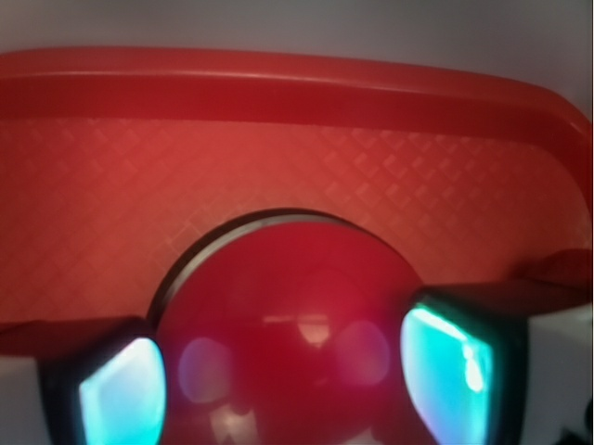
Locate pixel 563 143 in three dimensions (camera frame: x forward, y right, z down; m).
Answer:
(0.112, 0.113, -0.034)

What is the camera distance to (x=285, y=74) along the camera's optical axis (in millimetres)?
93

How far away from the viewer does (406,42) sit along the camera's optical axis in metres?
0.094

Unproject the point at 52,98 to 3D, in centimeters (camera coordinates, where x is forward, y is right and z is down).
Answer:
(9.3, -7.5, -4.2)

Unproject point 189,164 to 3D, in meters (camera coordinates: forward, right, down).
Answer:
(0.102, -0.031, -0.021)

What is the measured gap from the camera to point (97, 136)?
0.100 metres

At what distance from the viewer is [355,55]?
9.7 centimetres

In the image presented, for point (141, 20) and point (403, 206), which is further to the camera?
point (403, 206)

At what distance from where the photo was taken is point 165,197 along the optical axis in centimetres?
10.0

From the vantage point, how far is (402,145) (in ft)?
0.359

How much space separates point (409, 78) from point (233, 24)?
5.9cm

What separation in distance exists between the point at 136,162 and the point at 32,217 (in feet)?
0.127

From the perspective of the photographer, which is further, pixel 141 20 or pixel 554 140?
pixel 554 140

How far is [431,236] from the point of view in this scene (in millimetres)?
106

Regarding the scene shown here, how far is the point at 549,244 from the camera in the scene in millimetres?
111

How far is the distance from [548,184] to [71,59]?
0.177 metres

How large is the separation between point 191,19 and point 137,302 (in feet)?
0.288

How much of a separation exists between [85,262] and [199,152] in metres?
0.051

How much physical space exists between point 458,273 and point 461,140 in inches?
1.95

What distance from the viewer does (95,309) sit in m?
0.094
